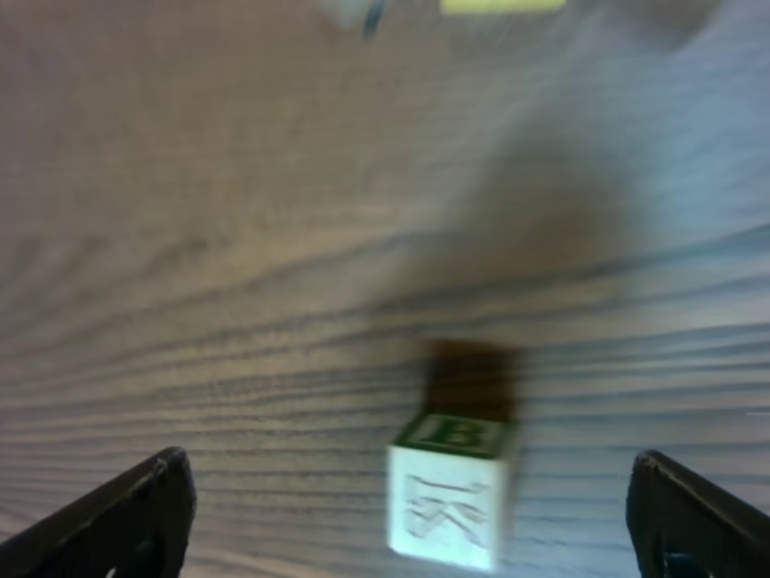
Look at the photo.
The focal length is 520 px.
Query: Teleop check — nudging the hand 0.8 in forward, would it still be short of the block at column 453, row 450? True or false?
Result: true
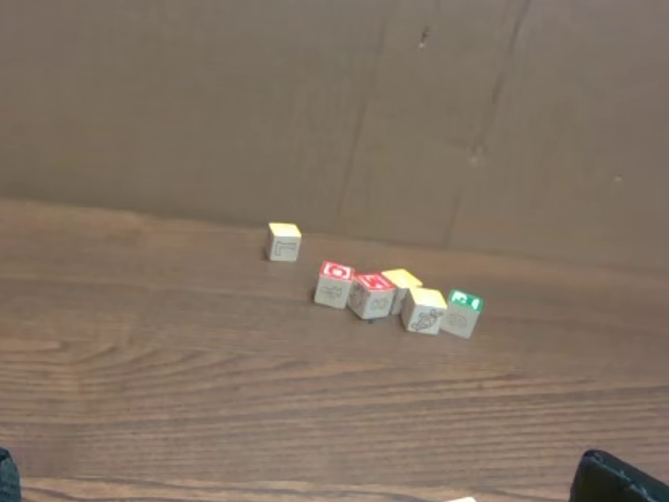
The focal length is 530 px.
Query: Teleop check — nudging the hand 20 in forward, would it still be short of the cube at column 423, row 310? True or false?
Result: false
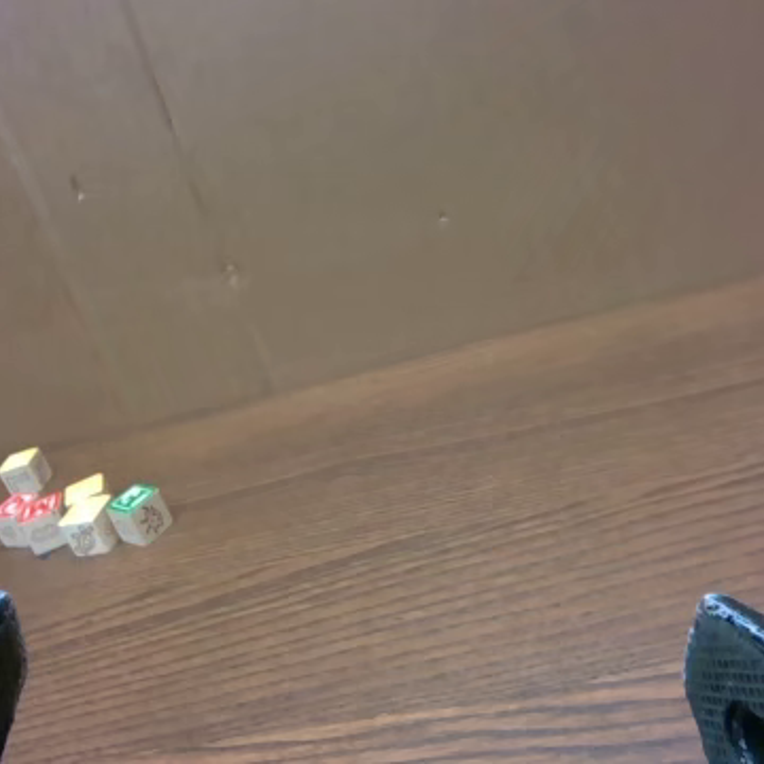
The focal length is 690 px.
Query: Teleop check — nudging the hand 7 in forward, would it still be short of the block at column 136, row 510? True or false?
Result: true
